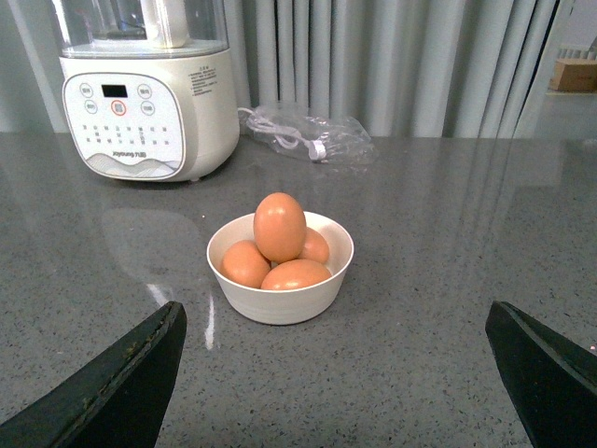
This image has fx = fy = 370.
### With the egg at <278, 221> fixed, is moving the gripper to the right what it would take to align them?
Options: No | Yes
No

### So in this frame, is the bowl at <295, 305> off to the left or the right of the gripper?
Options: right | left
left

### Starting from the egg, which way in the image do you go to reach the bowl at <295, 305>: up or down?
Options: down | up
down

